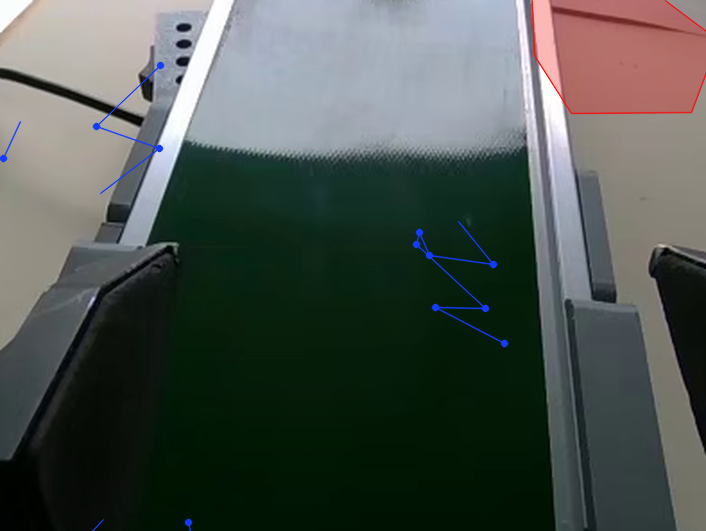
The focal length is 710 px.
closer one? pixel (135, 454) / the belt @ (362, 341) pixel (135, 454)
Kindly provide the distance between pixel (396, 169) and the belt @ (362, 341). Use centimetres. 4.4 centimeters
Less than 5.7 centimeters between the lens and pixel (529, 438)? nope
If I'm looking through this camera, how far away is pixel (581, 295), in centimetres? 14.2 centimeters
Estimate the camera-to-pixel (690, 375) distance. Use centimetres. 9.4 centimeters
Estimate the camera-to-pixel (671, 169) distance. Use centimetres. 24.3 centimeters
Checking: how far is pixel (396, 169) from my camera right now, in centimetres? 16.0 centimeters
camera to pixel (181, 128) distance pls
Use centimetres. 16.6 centimeters
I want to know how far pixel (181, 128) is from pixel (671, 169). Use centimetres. 17.1 centimeters
